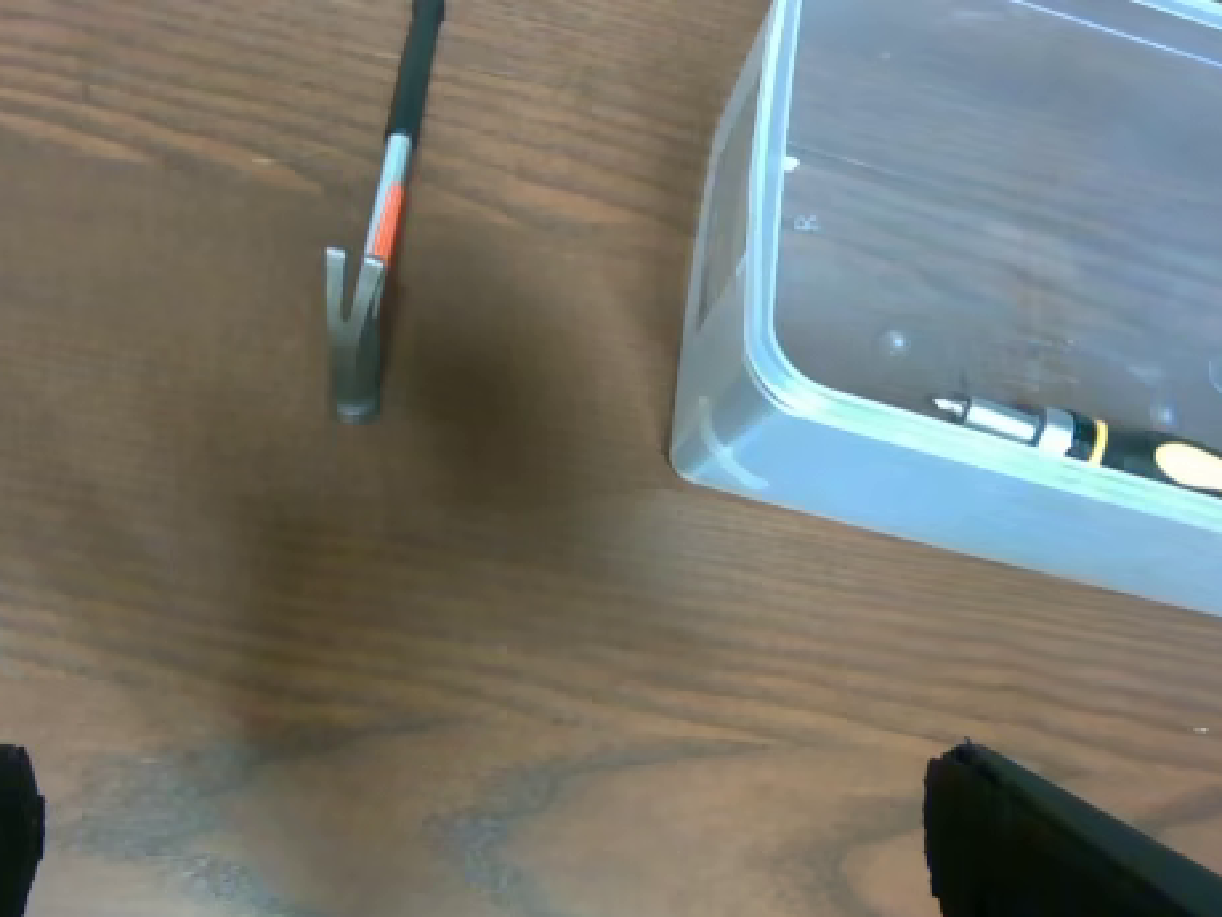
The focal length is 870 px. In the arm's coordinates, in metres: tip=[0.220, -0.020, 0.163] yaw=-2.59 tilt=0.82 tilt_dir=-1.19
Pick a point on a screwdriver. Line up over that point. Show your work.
Screwdriver: pixel (1148, 453)
Spot straight below the gripper: (401, 785)
Offset right in the picture ≈ 0.265 m
Offset up in the picture ≈ 0.118 m
Picture right, in the arm's axes = (cos(yaw), sin(yaw)) = (cos(-2.59), sin(-2.59)) = (-0.852, -0.524)
Picture up, in the arm's axes = (-sin(yaw), cos(yaw)) = (0.524, -0.852)
Move = offset right · picture right + offset up · picture up = 0.265 · (-0.852, -0.524) + 0.118 · (0.524, -0.852) = (-0.164, -0.239) m
New position = tip + move = (0.220, -0.020) + (-0.164, -0.239) = (0.056, -0.259) m
Distance to move = √((-0.164)² + (-0.239)²) = 0.290 m
Lined up before moving (within 0.02 m)? 0.290 ≥ 0.02, so no
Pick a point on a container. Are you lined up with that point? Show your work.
Container: pixel (1029, 203)
Spot straight below the gripper: (401, 785)
Offset right in the picture ≈ 0.256 m
Offset up in the picture ≈ 0.241 m
Picture right, in the arm's axes = (cos(yaw), sin(yaw)) = (cos(-2.59), sin(-2.59)) = (-0.852, -0.524)
Picture up, in the arm's axes = (-sin(yaw), cos(yaw)) = (0.524, -0.852)
Move = offset right · picture right + offset up · picture up = 0.256 · (-0.852, -0.524) + 0.241 · (0.524, -0.852) = (-0.092, -0.339) m
New position = tip + move = (0.220, -0.020) + (-0.092, -0.339) = (0.128, -0.359) m
Distance to move = √((-0.092)² + (-0.339)²) = 0.351 m
Lined up (within 0.02 m)? 0.351 ≥ 0.02, so no
